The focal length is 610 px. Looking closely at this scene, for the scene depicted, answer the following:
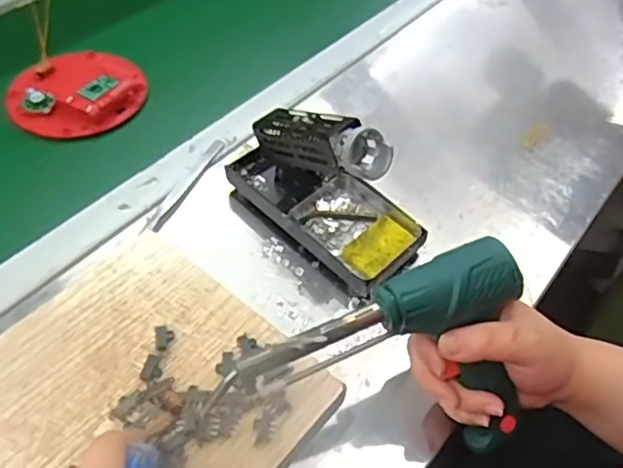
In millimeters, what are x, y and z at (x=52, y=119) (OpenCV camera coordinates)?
(-235, -107, 587)

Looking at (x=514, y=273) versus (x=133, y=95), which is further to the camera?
(x=133, y=95)

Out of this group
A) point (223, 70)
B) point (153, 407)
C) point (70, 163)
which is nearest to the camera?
point (153, 407)

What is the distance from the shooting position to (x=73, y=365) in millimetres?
426

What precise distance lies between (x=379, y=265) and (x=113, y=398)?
206 millimetres

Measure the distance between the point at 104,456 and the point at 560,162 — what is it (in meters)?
0.464

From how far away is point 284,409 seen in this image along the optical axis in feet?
1.334

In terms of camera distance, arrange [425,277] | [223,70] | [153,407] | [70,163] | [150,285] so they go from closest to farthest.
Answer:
1. [425,277]
2. [153,407]
3. [150,285]
4. [70,163]
5. [223,70]

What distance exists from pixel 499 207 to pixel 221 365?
276 millimetres

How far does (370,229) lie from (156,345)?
0.601 feet

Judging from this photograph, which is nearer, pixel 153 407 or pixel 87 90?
pixel 153 407

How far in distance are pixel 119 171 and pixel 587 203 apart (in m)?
0.598

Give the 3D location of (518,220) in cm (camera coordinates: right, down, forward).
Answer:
(18.4, -1.2, 52.6)

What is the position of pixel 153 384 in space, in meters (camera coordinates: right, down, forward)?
(-0.100, 0.096, 0.416)

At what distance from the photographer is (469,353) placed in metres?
0.359

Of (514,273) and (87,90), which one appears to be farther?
(87,90)

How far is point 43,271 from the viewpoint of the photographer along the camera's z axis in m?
0.489

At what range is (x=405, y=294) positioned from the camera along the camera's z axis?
0.351 metres

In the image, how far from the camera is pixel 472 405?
38.7 cm

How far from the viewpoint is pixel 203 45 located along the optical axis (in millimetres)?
874

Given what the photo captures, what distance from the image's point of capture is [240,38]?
3.010ft

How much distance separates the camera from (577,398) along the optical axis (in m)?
0.400

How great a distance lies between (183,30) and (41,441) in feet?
1.980
